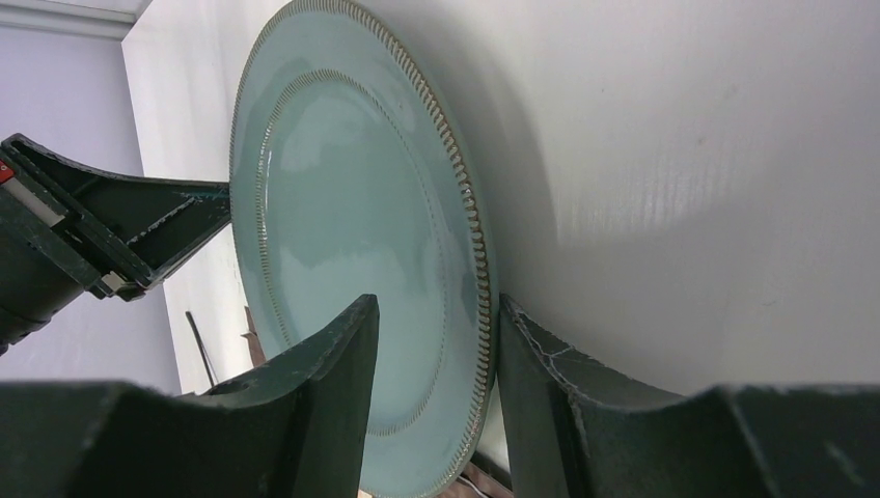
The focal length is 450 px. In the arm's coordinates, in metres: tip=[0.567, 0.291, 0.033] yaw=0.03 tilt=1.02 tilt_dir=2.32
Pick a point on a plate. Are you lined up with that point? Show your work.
Plate: at (358, 213)
Spot straight below the gripper: (447, 297)
Error right in the picture ~ -0.059 m
Error up in the picture ~ 0.023 m
Picture right, in the arm's axes = (cos(yaw), sin(yaw)) = (cos(0.03), sin(0.03)) = (1.000, 0.030)
Picture up, in the arm's axes = (-sin(yaw), cos(yaw)) = (-0.030, 1.000)
Move = error right * picture right + error up * picture up = -0.059 * (1.000, 0.030) + 0.023 * (-0.030, 1.000) = (-0.060, 0.021) m
Goal = tip + move = (0.567, 0.291) + (-0.060, 0.021) = (0.507, 0.312) m
Length of the move = sqrt((-0.060)**2 + 0.021**2) = 0.064 m
Lined up (within 0.02 m)? 0.064 >= 0.02, so no
